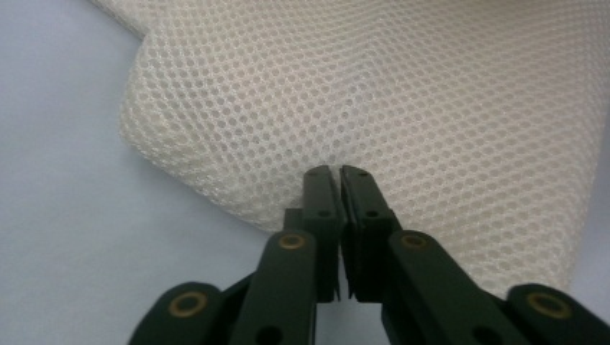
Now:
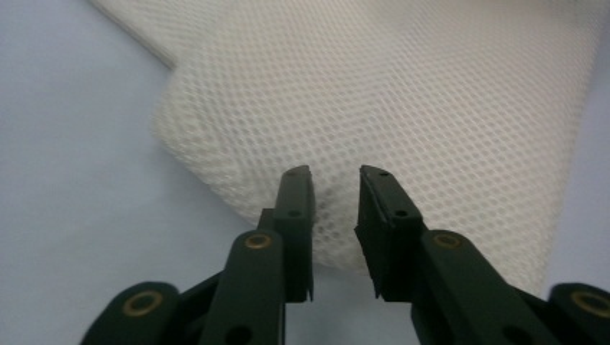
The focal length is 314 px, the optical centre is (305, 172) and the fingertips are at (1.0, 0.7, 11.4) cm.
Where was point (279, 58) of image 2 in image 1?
[250, 28]
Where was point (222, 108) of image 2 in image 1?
[193, 101]
